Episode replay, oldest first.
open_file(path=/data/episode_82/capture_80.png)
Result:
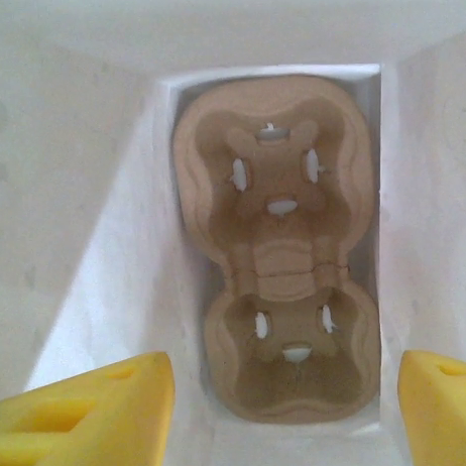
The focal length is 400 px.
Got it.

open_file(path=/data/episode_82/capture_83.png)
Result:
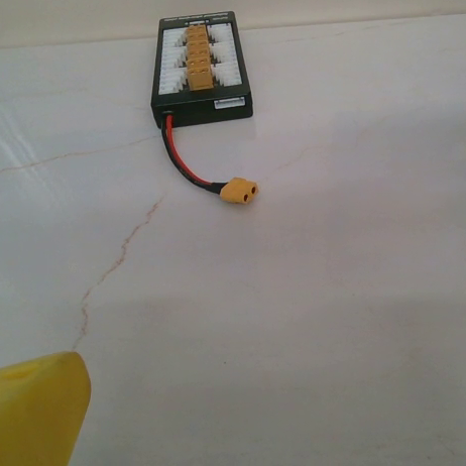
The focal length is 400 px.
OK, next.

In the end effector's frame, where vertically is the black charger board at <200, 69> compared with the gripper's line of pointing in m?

0.050 up

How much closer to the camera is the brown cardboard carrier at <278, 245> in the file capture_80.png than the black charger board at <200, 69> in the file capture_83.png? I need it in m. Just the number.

0.046

